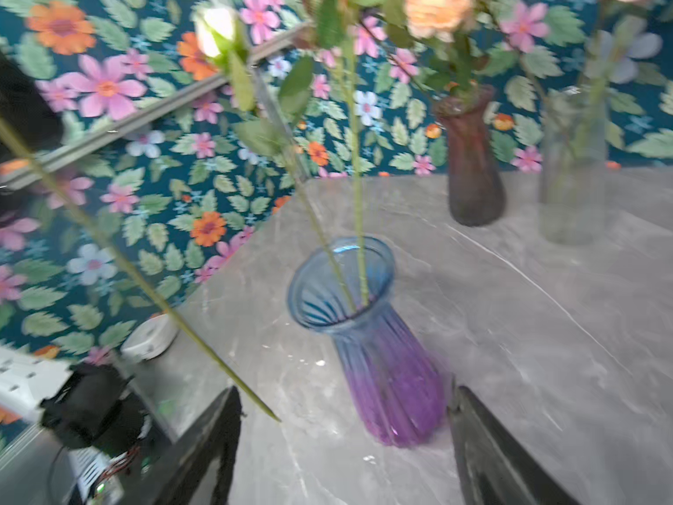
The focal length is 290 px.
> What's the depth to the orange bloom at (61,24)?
Estimated at 59.7 centimetres.
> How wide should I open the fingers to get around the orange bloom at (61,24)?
roughly 10.2 centimetres
